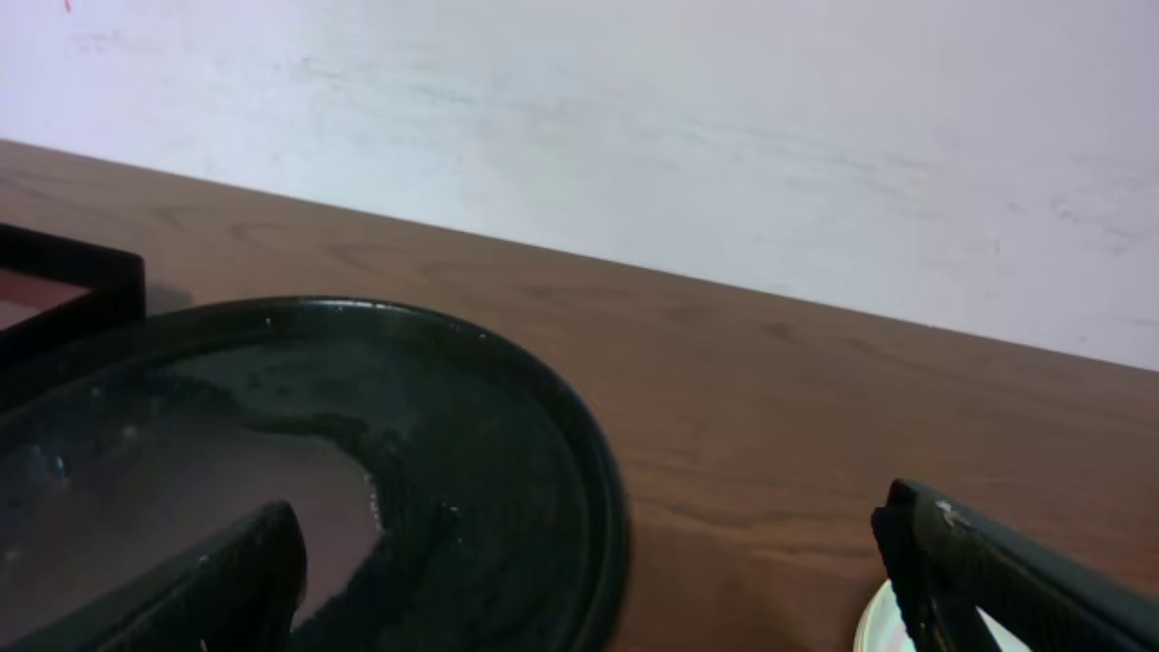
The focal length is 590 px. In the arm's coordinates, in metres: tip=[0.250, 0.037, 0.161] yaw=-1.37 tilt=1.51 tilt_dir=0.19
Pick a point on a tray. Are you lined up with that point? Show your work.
Tray: at (419, 455)
Going straight down, the gripper lands: below the picture
Error right in the picture ~ -0.070 m
Error up in the picture ~ 0.192 m
Picture right, in the arm's axes = (cos(yaw), sin(yaw)) = (cos(-1.37), sin(-1.37)) = (0.199, -0.980)
Picture up, in the arm's axes = (-sin(yaw), cos(yaw)) = (0.980, 0.199)
Move = error right * picture right + error up * picture up = -0.070 * (0.199, -0.980) + 0.192 * (0.980, 0.199) = (0.174, 0.107) m
Goal = tip + move = (0.250, 0.037) + (0.174, 0.107) = (0.424, 0.144) m
Distance to move = sqrt(0.174**2 + 0.107**2) = 0.204 m
Lined up (within 0.02 m)? 0.204 >= 0.02, so no
